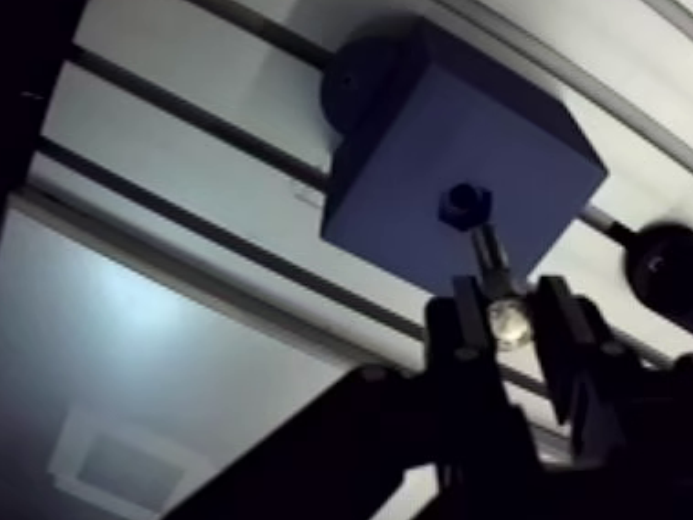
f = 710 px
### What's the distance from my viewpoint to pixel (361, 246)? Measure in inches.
Approximately 9.8 in.

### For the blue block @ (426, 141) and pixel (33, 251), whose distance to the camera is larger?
That would be pixel (33, 251).

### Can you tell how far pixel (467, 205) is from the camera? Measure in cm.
24.6 cm from the camera.

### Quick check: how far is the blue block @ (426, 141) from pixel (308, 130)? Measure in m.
Roughly 0.088 m in a straight line.

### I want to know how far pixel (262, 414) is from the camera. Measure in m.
0.379 m.

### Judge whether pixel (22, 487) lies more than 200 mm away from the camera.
Yes.

